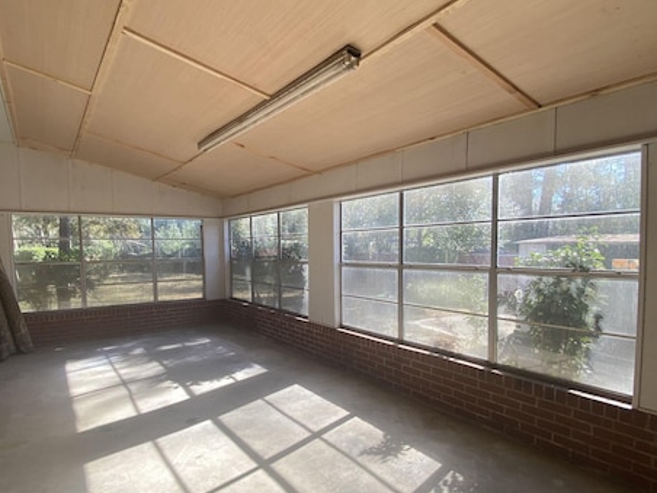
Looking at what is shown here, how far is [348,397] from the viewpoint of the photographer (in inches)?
161

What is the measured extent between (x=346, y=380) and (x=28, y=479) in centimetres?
314

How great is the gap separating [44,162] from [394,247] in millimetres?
5535

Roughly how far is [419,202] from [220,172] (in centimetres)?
307

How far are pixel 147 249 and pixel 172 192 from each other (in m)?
1.13

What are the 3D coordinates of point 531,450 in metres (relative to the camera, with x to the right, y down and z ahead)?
(1.55, 1.59, 3.18)

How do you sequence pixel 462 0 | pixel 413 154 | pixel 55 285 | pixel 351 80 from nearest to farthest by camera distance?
pixel 462 0 → pixel 351 80 → pixel 413 154 → pixel 55 285

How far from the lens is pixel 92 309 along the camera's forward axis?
6.33 meters

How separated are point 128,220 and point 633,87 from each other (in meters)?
6.74

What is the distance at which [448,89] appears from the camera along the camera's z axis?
3.07m

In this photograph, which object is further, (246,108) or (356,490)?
(246,108)

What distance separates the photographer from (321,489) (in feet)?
8.28

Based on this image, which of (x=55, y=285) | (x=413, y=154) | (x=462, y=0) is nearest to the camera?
(x=462, y=0)

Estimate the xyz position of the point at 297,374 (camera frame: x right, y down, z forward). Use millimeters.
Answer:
(-400, 1575, 4781)

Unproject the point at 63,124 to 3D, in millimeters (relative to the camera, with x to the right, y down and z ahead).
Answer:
(-3193, -1457, 4598)

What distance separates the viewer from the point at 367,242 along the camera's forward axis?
4.85 meters

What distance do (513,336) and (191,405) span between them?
9.93 feet

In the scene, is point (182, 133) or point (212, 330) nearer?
point (182, 133)

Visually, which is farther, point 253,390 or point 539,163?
point 253,390

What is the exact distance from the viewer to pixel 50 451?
2805 mm

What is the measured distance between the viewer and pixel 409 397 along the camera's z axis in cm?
415

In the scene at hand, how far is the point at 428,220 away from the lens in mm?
4172

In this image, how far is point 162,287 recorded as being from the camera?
23.4ft
